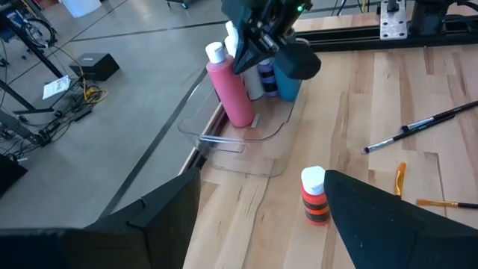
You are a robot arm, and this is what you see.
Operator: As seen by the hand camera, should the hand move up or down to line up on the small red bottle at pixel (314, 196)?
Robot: down
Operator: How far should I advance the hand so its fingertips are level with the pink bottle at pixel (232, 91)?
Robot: 0.325 m
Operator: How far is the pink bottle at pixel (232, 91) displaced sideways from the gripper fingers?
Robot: left by 0.026 m
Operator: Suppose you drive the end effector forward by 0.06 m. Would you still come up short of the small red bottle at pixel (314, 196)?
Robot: yes
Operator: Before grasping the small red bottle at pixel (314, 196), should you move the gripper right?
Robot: yes
